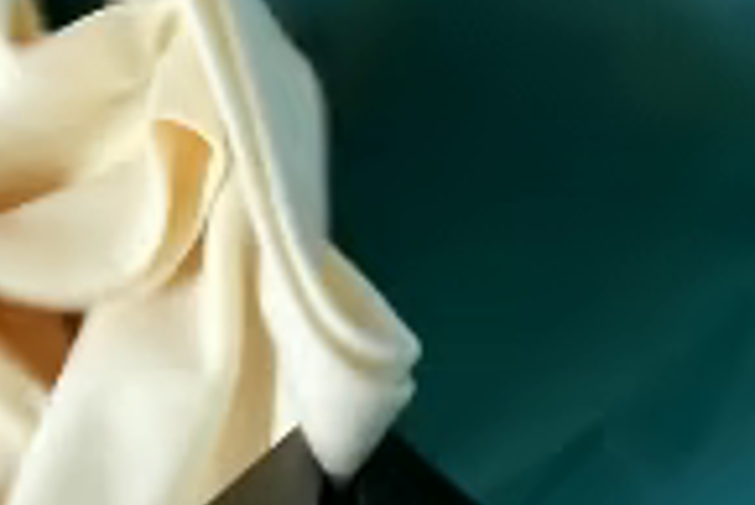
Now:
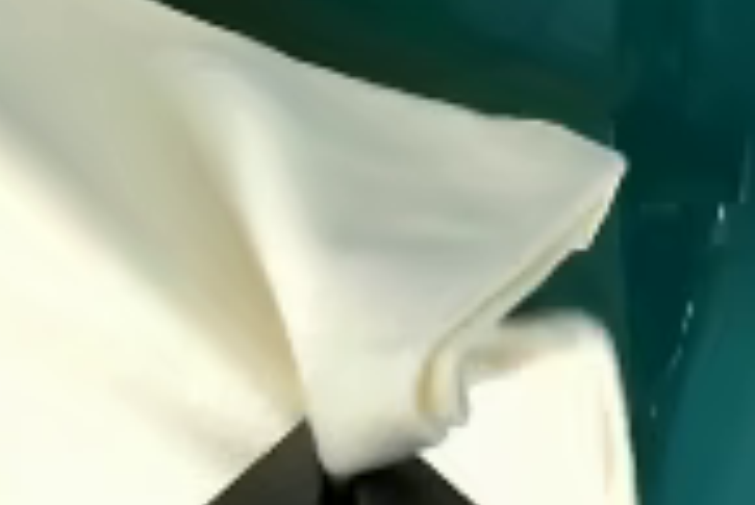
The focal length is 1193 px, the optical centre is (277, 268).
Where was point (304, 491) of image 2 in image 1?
on the gripper
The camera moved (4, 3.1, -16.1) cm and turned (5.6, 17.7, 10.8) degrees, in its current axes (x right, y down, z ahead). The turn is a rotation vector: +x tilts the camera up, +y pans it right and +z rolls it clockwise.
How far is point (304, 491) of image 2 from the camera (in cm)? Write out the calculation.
Same point in image 1: it moves with the camera, so can't triangulate
Depth ≈ 13.6 cm
